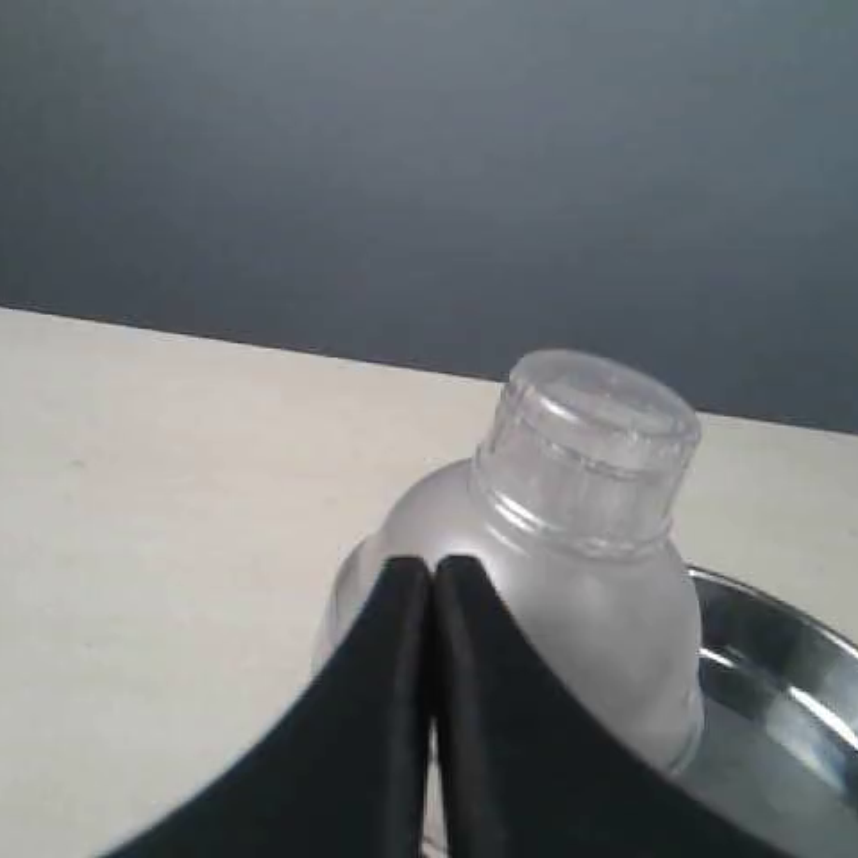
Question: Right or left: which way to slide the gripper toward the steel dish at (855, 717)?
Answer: right

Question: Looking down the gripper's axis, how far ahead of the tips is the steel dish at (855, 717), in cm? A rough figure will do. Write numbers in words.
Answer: twenty-six centimetres

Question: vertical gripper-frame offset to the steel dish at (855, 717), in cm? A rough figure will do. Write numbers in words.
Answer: down twenty-four centimetres

